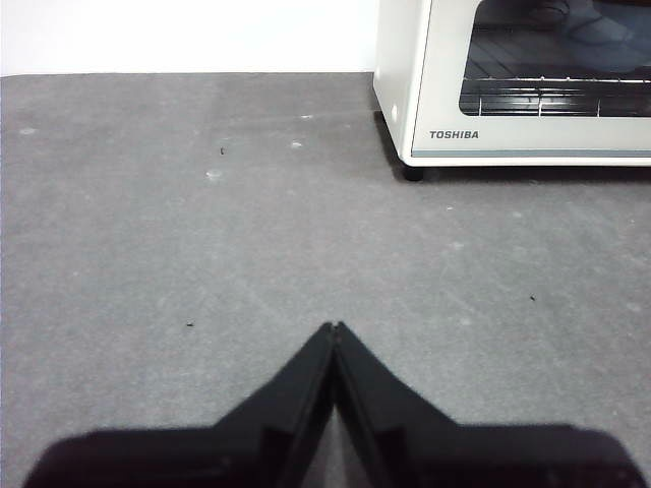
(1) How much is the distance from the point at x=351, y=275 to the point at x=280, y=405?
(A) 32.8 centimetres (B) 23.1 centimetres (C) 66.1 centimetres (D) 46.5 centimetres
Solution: B
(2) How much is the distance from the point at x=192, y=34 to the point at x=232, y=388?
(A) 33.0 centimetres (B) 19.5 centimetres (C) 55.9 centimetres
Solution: C
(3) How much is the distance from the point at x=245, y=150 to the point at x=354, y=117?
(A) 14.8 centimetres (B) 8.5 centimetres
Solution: A
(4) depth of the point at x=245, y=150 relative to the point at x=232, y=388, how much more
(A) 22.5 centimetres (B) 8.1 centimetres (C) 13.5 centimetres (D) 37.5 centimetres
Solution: A
